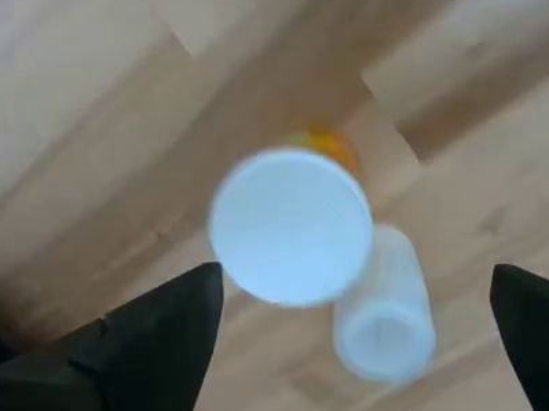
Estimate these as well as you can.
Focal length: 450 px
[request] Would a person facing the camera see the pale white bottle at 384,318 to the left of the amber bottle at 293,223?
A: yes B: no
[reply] A
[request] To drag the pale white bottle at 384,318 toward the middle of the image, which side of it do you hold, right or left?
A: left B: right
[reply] A
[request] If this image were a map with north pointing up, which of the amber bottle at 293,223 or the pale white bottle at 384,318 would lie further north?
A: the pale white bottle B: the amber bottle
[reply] B
